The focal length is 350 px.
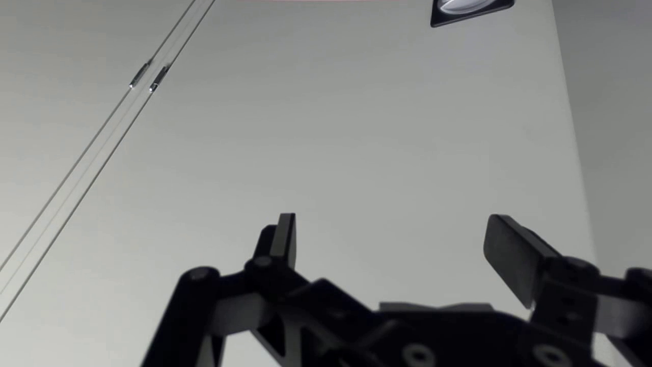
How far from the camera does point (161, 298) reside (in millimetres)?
450

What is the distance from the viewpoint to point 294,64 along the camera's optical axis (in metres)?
0.690

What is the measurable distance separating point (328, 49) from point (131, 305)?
567 mm

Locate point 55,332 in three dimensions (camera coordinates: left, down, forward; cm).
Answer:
(33.2, 18.7, 43.7)

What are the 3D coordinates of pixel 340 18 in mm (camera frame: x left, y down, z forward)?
(-42, -360, 763)

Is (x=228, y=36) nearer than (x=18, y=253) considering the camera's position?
No

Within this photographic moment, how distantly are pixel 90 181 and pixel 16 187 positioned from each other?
0.115 metres

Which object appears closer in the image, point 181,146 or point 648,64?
point 181,146

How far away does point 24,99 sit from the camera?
64.6 cm

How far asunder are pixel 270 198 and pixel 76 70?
500mm

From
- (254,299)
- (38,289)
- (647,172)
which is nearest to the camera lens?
(254,299)

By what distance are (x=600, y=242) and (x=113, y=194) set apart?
0.743m

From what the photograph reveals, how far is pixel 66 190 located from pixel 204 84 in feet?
0.952

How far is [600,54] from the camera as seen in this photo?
0.742m

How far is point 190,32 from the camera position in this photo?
74.8 centimetres

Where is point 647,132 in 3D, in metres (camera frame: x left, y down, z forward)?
(-0.590, -0.091, 0.630)

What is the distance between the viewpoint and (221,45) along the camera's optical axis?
724 millimetres

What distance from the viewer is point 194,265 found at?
47.0cm

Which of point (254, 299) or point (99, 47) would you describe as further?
point (99, 47)

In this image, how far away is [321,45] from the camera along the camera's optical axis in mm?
718

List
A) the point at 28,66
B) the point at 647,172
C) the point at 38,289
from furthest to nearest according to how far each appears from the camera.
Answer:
the point at 28,66 → the point at 647,172 → the point at 38,289

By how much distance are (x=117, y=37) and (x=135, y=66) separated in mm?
108

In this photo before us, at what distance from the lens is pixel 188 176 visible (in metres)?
0.555
